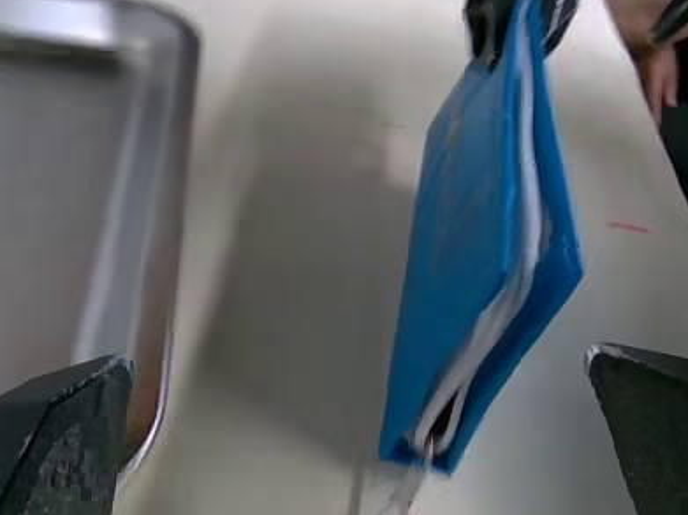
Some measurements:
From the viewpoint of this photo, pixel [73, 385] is 7.9 cm away.
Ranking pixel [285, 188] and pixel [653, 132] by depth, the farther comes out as pixel [653, 132].
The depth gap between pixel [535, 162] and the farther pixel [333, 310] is 7.7 cm.
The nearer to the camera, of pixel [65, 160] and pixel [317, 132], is pixel [65, 160].
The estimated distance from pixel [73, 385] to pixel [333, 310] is 17.0 cm.
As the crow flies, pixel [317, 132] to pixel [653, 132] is 20.3 cm.
